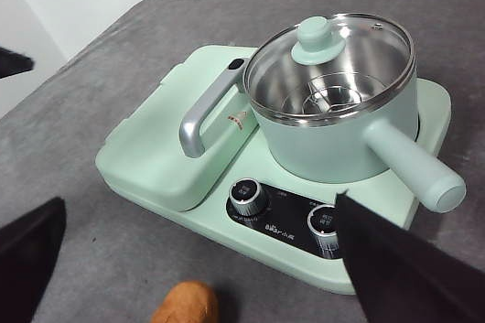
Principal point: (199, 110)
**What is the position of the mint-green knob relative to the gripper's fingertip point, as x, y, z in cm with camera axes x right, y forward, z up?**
(10.5, 25.1, 8.7)

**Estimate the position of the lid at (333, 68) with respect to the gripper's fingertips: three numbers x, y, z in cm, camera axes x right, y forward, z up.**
(12.4, 26.2, 6.9)

